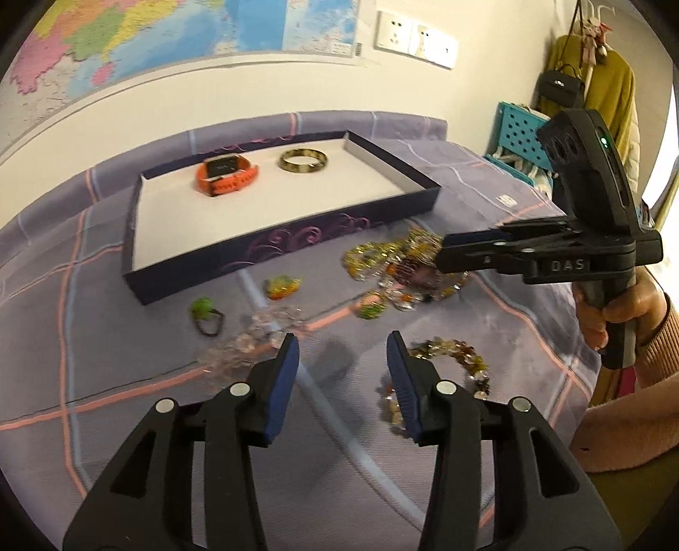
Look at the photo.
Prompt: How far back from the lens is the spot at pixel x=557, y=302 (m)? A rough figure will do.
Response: The depth is 0.20m.

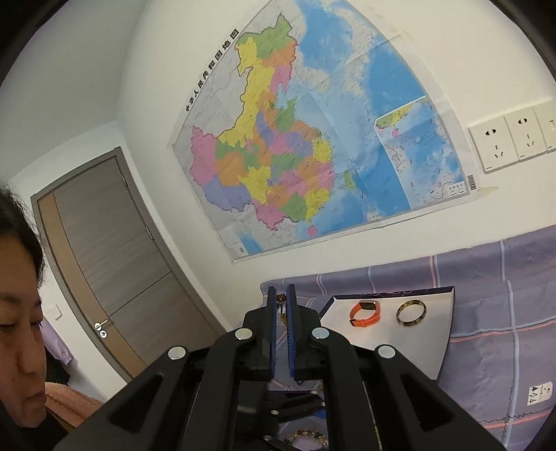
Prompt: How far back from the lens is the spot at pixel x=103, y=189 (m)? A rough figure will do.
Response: The depth is 1.21m.

